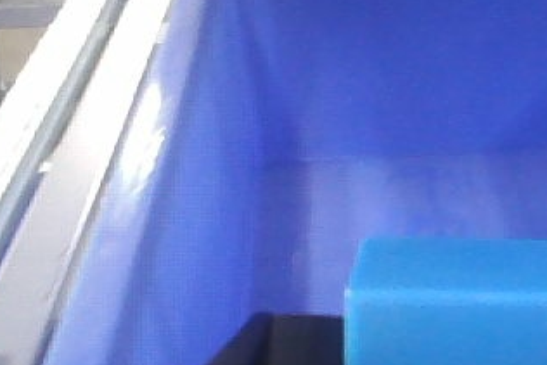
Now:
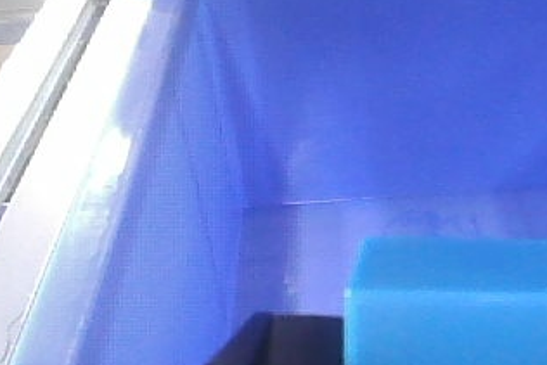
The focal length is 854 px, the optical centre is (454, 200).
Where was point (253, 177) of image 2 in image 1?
[271, 136]
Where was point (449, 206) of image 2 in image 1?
[445, 163]
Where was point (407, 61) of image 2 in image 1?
[408, 31]
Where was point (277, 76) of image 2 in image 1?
[293, 45]
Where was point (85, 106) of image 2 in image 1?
[118, 76]
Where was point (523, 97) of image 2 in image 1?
[512, 65]
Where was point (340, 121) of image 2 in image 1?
[348, 86]
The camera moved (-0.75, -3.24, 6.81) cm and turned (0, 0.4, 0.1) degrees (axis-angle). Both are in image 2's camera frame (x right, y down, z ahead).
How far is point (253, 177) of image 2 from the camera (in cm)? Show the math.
Same point in image 1: (271, 136)
Lens distortion: small
Corrected for the turn = (271, 136) rotated by (0, -0.4, -0.1) degrees = (265, 136)
Parallax in y = 136 - 177 = -41 px
Pixels from centre = 136 - 200 = -64 px
Depth = (focal length * move down - pixels from centre * move ahead) / parallax = (854 * (-3.24) - (-64) * 6.81) / (-41) = (-2766.96 - (-435.84)) / (-41) = -2331.12 / (-41) = 56.9 cm
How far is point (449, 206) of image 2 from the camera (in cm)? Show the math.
Same point in image 1: (445, 163)
Lens distortion: small
Corrected for the turn = (445, 163) rotated by (0, -0.4, -0.1) degrees = (439, 163)
Parallax in y = 163 - 206 = -43 px
Pixels from centre = 163 - 200 = -37 px
Depth = (focal length * move down - pixels from centre * move ahead) / parallax = (854 * (-3.24) - (-37) * 6.81) / (-43) = (-2766.96 - (-251.97)) / (-43) = -2514.99 / (-43) = 58.5 cm
